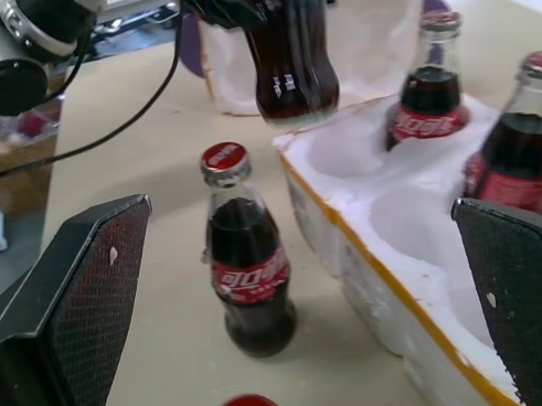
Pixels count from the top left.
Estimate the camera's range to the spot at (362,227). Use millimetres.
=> 286 millimetres.
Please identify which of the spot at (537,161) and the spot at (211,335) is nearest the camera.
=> The spot at (537,161), it seems.
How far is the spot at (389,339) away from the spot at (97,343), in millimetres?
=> About 272 millimetres.
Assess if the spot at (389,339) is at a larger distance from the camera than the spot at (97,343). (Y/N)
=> Y
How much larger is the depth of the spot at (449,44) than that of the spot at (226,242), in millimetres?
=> About 60 millimetres further away.
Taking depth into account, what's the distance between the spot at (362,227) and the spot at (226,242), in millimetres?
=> Looks like 89 millimetres.
